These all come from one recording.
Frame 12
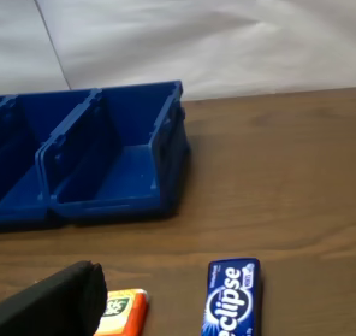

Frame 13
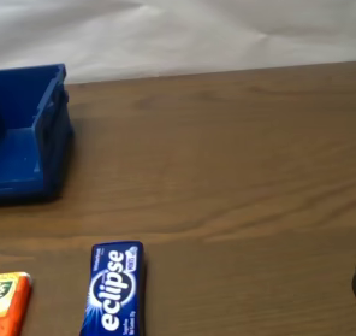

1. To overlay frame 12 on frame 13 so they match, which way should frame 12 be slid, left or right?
left
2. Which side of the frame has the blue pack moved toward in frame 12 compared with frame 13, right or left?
right
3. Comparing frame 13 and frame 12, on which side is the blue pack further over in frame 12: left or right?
right
